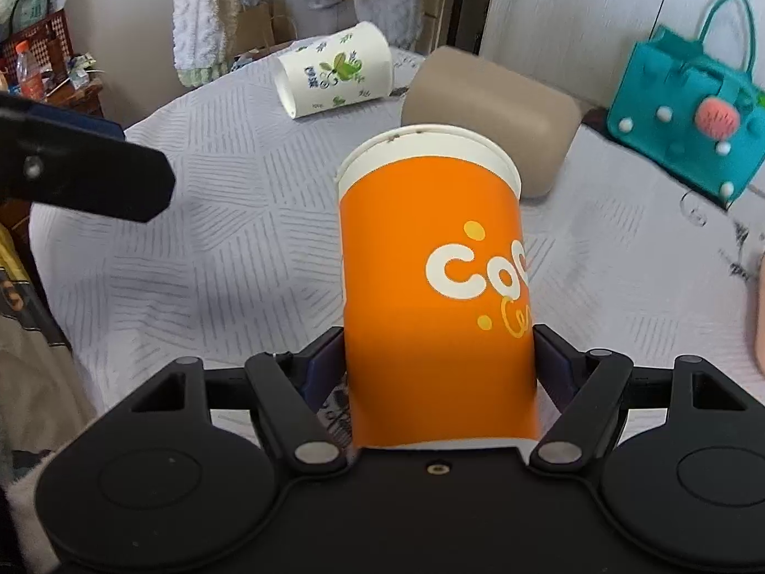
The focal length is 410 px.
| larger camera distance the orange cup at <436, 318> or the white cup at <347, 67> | The white cup. |
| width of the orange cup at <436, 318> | 6.0 cm. |
